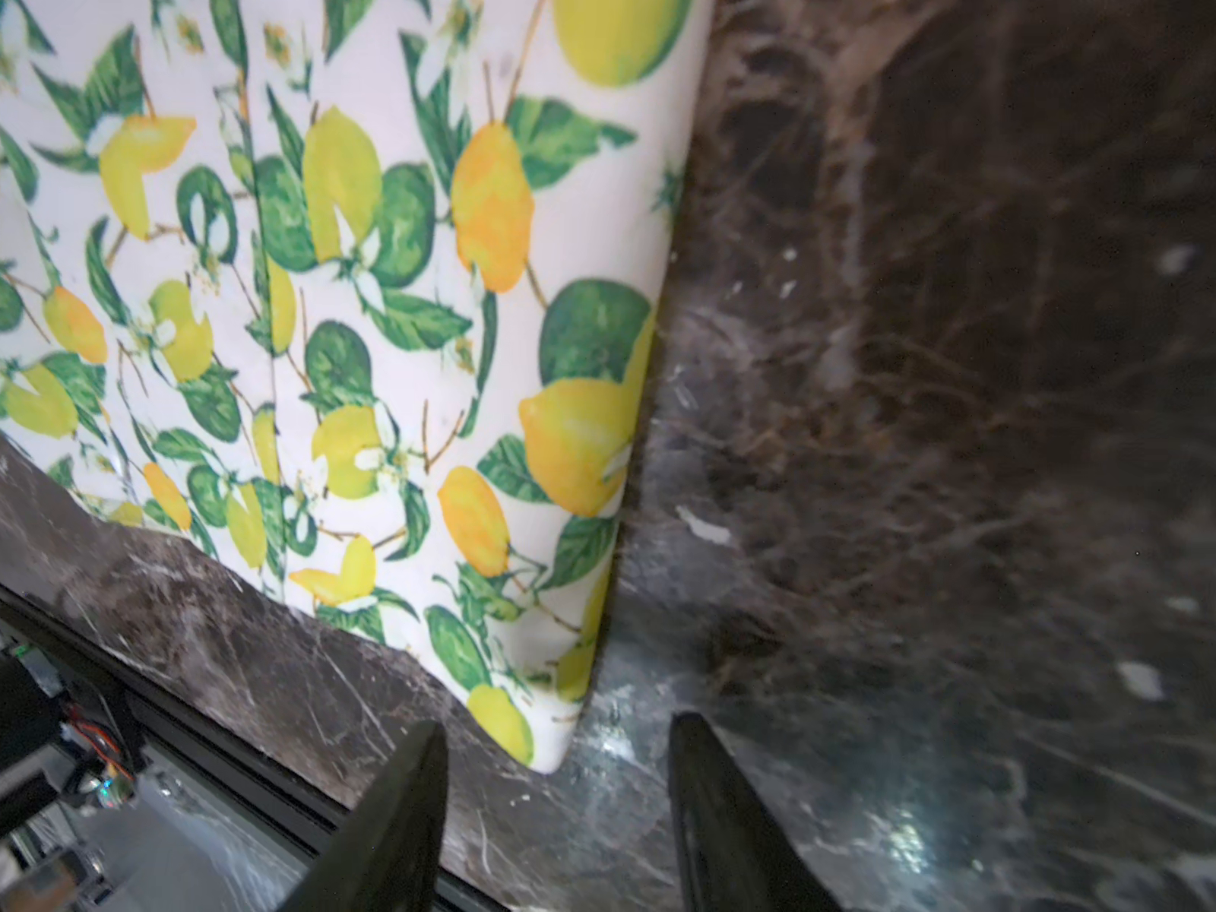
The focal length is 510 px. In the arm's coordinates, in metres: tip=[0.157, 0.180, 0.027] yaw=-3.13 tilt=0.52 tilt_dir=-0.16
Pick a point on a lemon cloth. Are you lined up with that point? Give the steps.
Lemon cloth: pixel (268, 248)
Spot straight below the gripper: (604, 673)
Gap right in the image: about -0.083 m
Gap up in the image: about 0.080 m
Image right, in the arm's axes = (cos(yaw), sin(yaw)) = (cos(-3.13), sin(-3.13)) = (-1.000, -0.012)
Image up, in the arm's axes = (-sin(yaw), cos(yaw)) = (0.012, -1.000)
Move = gap right * image right + gap up * image up = -0.083 * (-1.000, -0.012) + 0.080 * (0.012, -1.000) = (0.084, -0.079) m
Goal = tip + move = (0.157, 0.180) + (0.084, -0.079) = (0.241, 0.101) m
Length of the move = sqrt(0.084^2 + (-0.079)^2) = 0.115 m
Lined up (within 0.02 m)? 0.115 >= 0.02, so no
